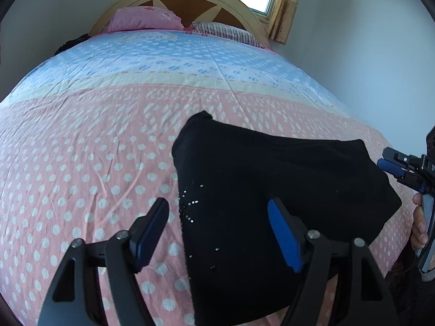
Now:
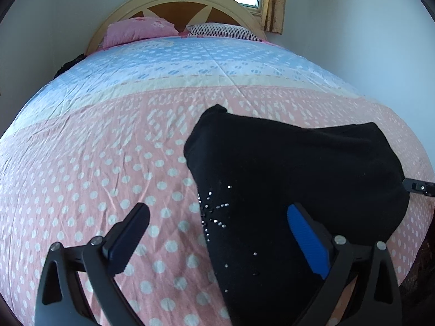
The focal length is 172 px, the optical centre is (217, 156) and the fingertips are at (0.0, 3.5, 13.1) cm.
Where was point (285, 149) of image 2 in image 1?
[268, 159]
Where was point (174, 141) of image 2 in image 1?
[167, 137]
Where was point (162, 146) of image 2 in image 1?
[155, 140]
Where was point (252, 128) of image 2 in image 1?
[235, 136]
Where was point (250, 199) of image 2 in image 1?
[231, 199]
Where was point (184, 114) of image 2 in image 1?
[179, 112]
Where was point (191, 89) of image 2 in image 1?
[189, 87]
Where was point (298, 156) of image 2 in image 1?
[280, 166]
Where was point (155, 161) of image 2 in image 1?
[148, 153]
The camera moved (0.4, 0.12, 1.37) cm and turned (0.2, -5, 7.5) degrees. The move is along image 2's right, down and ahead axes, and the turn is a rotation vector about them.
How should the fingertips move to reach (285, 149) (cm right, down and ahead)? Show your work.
Same point in image 1: (268, 159)
Lens distortion: small
Without the rotation = (268, 159) rotated by (-0.2, 5, -7.5) degrees = (285, 152)
Parallax in y = 152 - 149 = 3 px, too small to triangulate
Depth ≈ 13.6 cm
Right of the camera ≈ 5.7 cm
Down from the camera ≈ -0.6 cm
Offset = (right, down, depth) - fingertips = (5.7, -0.6, 13.6) - (0.0, 3.5, 13.1) = (5.7, -4.1, 0.5) cm
Would the fingertips close on that exact spot? no
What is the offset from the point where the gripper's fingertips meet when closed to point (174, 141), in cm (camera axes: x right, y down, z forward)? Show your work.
Same point in image 1: (167, 137)
Lens distortion: small
Without the rotation = (167, 137) rotated by (-0.2, 5, -7.5) degrees = (181, 144)
Parallax in x = 181 - 174 = 7 px, too small to triangulate
Depth ≈ 20.2 cm
Right of the camera ≈ -5.2 cm
Down from the camera ≈ -1.9 cm
Offset = (right, down, depth) - fingertips = (-5.2, -1.9, 20.2) - (0.0, 3.5, 13.1) = (-5.2, -5.4, 7.1) cm
Would the fingertips close on that exact spot? no
